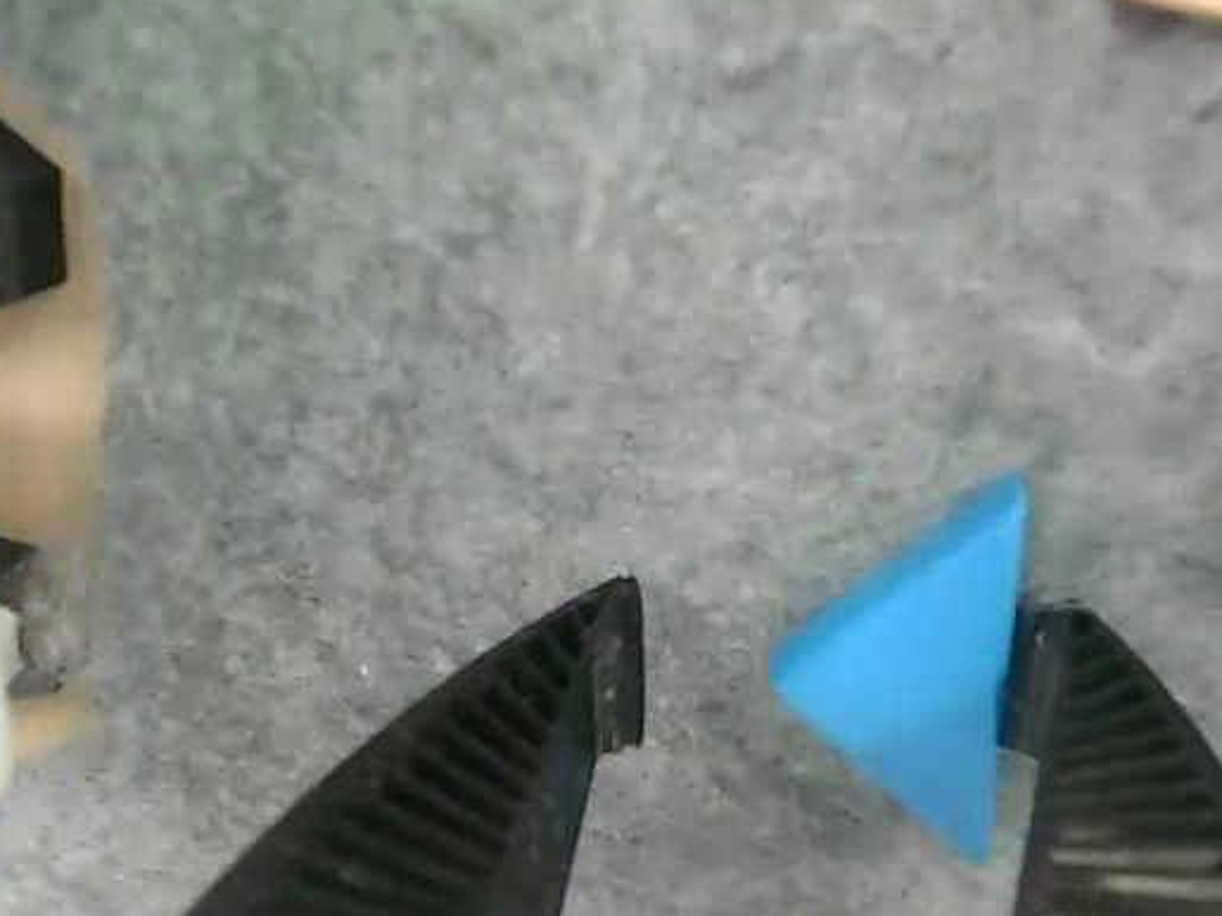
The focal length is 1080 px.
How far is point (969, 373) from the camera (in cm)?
11.0
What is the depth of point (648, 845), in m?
0.144
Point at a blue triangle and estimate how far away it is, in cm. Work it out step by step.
Position in the image: (919, 672)
Endpoints: (781, 641), (1010, 668)
Apparent span = √((1010 - 781)² + (668 - 641)²) = 231 px
True span ≈ 2.5 cm
Depth = focal length · true span / apparent span = 1080 · 2.5 / 231 = 11.7 cm
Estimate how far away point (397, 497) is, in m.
0.123
